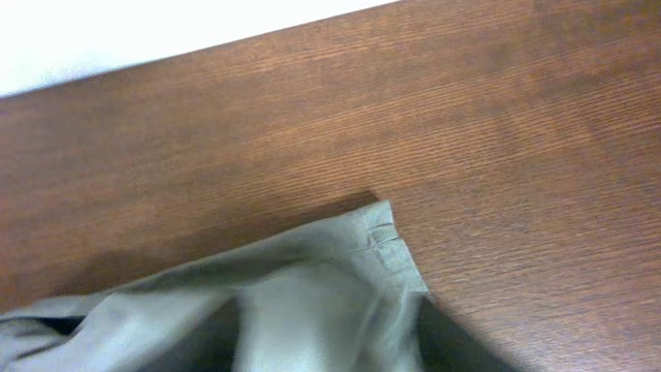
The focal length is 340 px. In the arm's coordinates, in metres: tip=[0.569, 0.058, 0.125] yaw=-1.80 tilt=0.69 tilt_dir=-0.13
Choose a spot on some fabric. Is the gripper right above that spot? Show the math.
Fabric: at (300, 303)
Where the gripper would land: (343, 288)
Offset right in the picture: about -0.027 m
Offset up in the picture: about -0.009 m
Picture right, in the arm's axes = (cos(yaw), sin(yaw)) = (cos(-1.80), sin(-1.80)) = (-0.227, -0.974)
Picture up, in the arm's axes = (-sin(yaw), cos(yaw)) = (0.974, -0.227)
Move = offset right * picture right + offset up * picture up = -0.027 * (-0.227, -0.974) + (-0.009) * (0.974, -0.227) = (-0.003, 0.028) m
Goal = tip + move = (0.569, 0.058) + (-0.003, 0.028) = (0.566, 0.086) m
Length of the move = sqrt((-0.003)^2 + 0.028^2) = 0.028 m
Lined up (within 0.02 m)? 0.028 >= 0.02, so no
